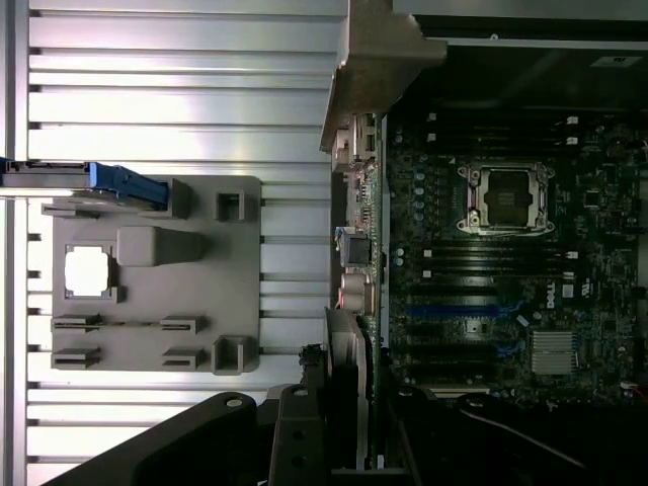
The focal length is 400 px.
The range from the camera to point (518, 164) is 0.408 m.
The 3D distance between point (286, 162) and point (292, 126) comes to 0.039 m.
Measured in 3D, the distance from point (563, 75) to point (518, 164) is 0.101 m.
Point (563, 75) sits 0.324 m from the camera.
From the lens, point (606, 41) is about 0.263 m away.
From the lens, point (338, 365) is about 0.128 m away.
